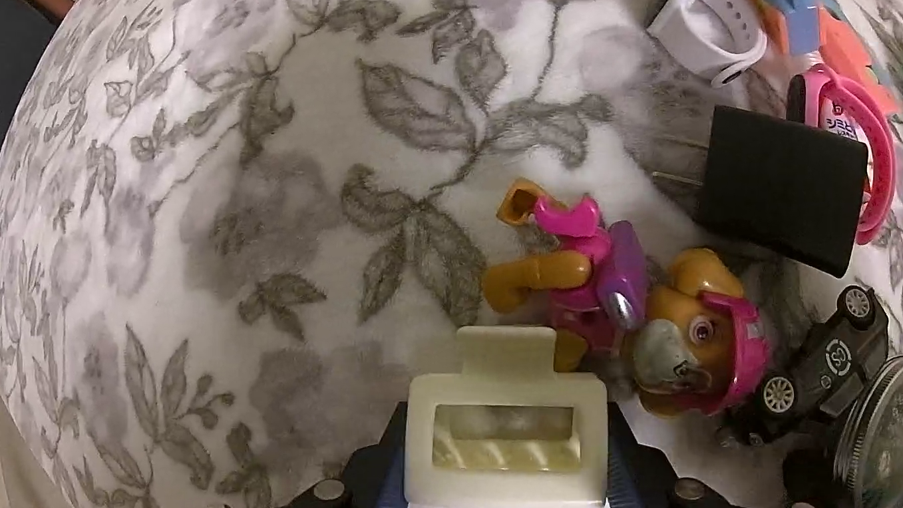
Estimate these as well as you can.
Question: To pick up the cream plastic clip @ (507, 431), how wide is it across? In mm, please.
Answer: I'd estimate 50mm.

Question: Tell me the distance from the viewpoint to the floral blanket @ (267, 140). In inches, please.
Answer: 5.2in or so.

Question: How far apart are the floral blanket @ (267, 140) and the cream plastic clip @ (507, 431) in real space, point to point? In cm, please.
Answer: Close to 13.8cm.

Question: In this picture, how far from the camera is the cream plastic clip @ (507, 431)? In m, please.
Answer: Estimated at 0.099m.

